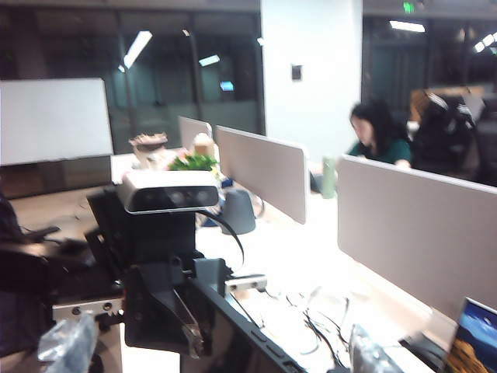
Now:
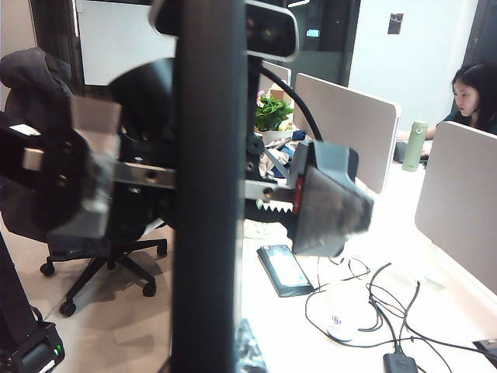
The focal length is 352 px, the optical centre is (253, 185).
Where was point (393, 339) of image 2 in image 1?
[332, 356]
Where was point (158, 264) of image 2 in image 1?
[101, 340]
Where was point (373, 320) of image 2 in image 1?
[313, 342]
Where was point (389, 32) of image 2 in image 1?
[293, 78]
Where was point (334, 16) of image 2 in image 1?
[242, 69]
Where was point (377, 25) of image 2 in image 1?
[281, 74]
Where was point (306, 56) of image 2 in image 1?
[224, 106]
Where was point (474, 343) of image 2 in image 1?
[399, 341]
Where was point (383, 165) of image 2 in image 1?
[302, 200]
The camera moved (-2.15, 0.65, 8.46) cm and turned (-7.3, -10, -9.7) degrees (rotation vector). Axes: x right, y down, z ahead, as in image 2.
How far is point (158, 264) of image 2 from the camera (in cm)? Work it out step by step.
In image 1: (101, 340)
Lens distortion: small
Corrected for the turn = (101, 340) rotated by (7.3, 10, 9.7) degrees = (156, 262)
Parallax in x = 156 - 158 = -2 px, too small to triangulate
Estimated depth ≈ 210.3 cm
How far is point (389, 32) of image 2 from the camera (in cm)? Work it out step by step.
In image 1: (293, 78)
Lens distortion: small
Corrected for the turn = (293, 78) rotated by (7.3, 10, 9.7) degrees = (384, 36)
Parallax in x = 384 - 389 = -5 px, too small to triangulate
Estimated depth ≈ 407.8 cm
